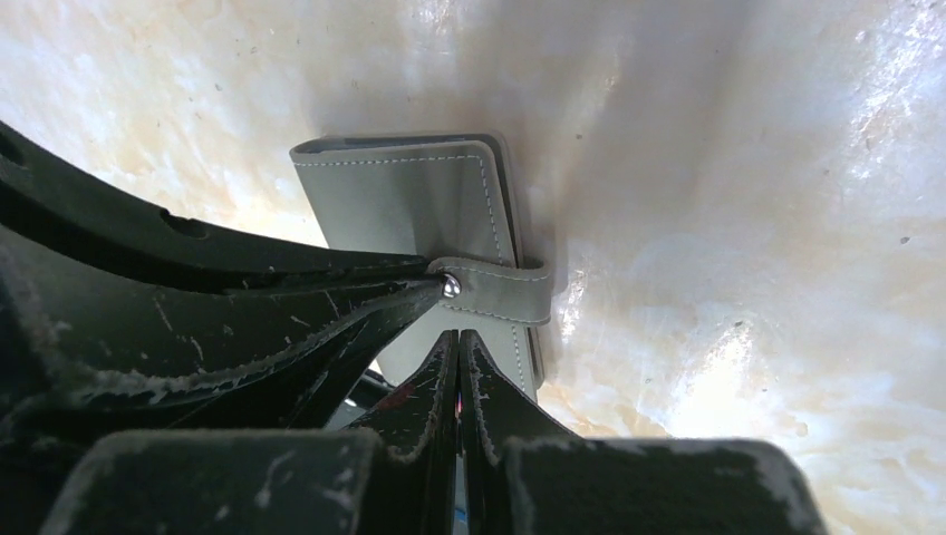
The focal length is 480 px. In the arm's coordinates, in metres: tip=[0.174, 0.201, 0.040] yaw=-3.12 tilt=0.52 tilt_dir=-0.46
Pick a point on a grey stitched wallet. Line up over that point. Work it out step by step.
Grey stitched wallet: at (408, 194)
Spot straight below the gripper: (482, 308)
Gap right in the image ≈ -0.026 m
Gap up in the image ≈ 0.036 m
Image right, in the arm's axes = (cos(yaw), sin(yaw)) = (cos(-3.12), sin(-3.12)) = (-1.000, -0.022)
Image up, in the arm's axes = (-sin(yaw), cos(yaw)) = (0.022, -1.000)
Move = gap right × image right + gap up × image up = -0.026 × (-1.000, -0.022) + 0.036 × (0.022, -1.000) = (0.027, -0.035) m
Target = tip + move = (0.174, 0.201) + (0.027, -0.035) = (0.201, 0.166) m
Length of the move = √(0.027² + (-0.035)²) = 0.044 m
Lined up already (within 0.02 m)? 0.044 ≥ 0.02, so no
